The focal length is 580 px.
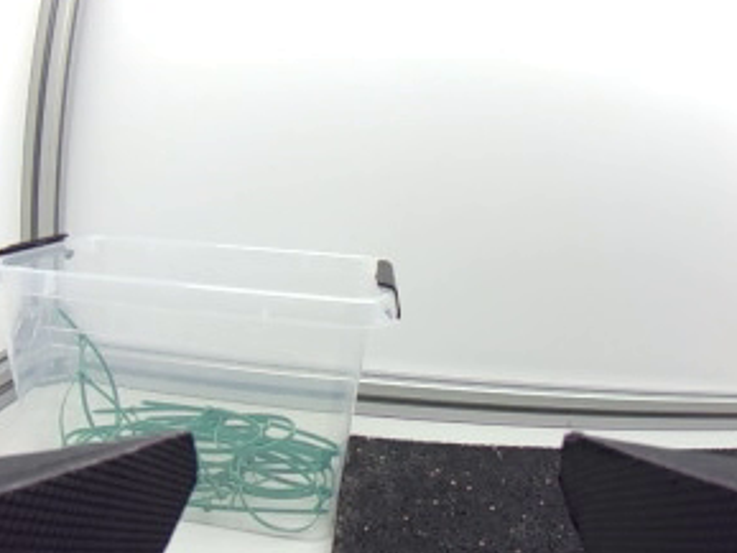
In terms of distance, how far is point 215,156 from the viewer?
1.988 ft

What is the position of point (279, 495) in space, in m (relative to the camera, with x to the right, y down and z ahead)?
(-0.060, 0.146, 0.364)

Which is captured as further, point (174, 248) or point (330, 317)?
point (174, 248)

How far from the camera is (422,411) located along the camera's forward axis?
0.603 m

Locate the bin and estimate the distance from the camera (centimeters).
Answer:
(197, 299), 32.0 centimeters

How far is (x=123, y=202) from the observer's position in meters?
0.616

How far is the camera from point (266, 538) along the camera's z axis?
1.190 feet

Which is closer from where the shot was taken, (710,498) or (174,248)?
(710,498)

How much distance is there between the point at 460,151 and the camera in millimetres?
601

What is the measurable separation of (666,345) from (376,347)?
0.354m

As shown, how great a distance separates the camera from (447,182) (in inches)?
23.90

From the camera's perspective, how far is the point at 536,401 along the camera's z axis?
0.604 metres

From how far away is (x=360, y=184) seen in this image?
610 millimetres

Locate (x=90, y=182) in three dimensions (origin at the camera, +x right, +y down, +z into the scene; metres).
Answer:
(-0.322, -0.111, 0.612)

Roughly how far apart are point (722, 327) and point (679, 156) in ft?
0.731

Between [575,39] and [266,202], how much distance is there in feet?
1.268

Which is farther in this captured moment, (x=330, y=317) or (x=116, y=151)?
(x=116, y=151)

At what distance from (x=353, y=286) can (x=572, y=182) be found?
0.944 ft
